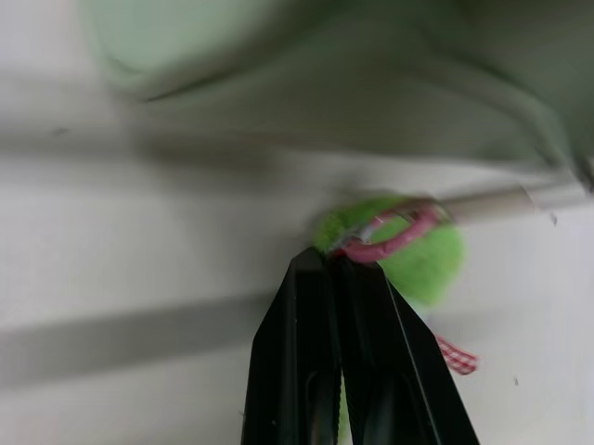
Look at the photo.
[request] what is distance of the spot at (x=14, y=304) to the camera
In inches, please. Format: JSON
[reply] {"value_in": 2.9}
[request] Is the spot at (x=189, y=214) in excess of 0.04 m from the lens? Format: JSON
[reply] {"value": true}
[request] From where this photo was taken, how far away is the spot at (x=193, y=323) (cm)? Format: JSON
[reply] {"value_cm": 9.0}
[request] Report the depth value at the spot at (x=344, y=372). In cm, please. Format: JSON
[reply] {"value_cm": 6.9}
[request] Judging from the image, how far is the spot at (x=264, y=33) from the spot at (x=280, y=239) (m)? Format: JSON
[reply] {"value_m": 0.052}
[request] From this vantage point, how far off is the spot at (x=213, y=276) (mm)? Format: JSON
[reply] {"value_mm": 92}
